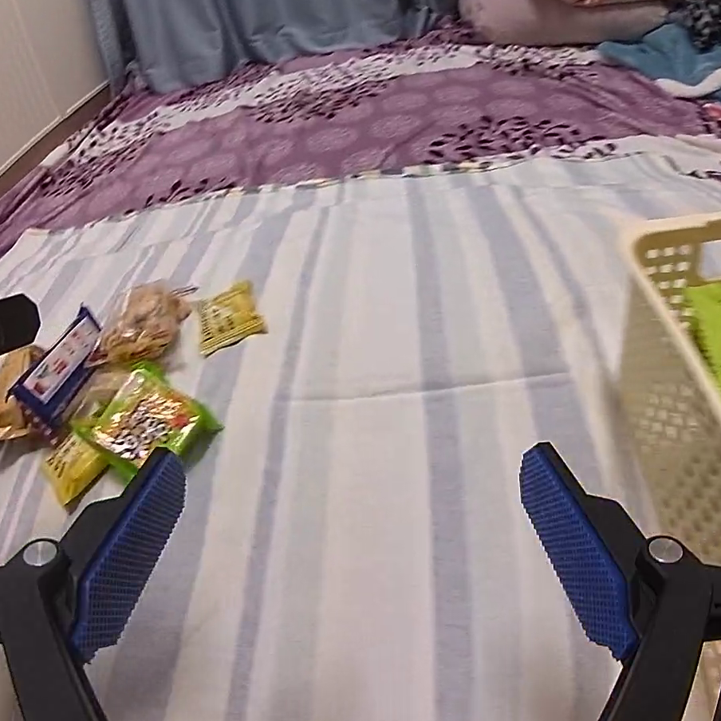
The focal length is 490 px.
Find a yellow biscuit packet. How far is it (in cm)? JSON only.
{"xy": [227, 319], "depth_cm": 37.4}
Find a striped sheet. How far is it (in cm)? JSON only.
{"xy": [352, 640], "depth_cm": 19.6}
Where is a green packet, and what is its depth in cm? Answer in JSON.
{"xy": [147, 416], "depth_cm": 28.7}
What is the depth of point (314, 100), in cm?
102.4
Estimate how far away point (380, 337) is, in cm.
34.5
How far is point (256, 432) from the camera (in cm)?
30.3
